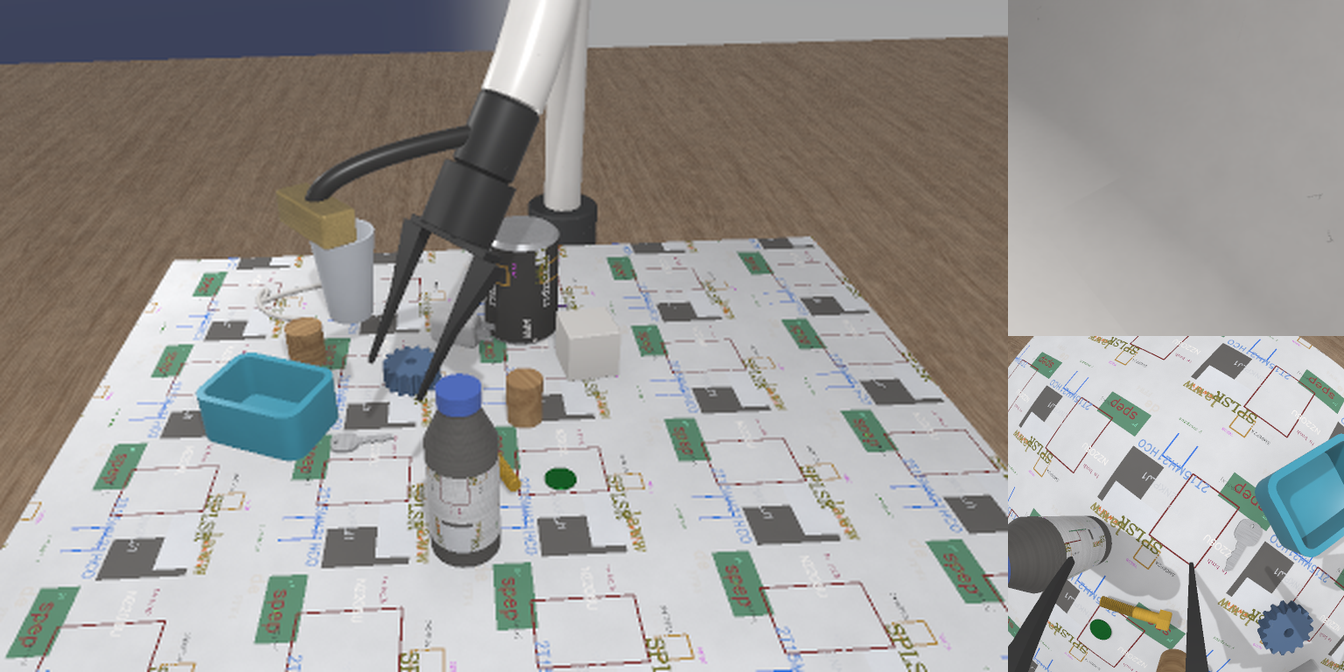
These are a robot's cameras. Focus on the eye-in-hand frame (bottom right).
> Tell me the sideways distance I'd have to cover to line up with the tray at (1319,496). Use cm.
Should be 15.5 centimetres to the right.
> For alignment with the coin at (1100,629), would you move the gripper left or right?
I'm going with left.
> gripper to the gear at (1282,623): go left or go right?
Should be right.
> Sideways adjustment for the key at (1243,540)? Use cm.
7.7 centimetres to the right, more or less.
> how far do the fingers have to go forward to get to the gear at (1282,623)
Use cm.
2.5 centimetres forward.
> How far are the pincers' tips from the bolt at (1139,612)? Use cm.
approx 11.5 centimetres
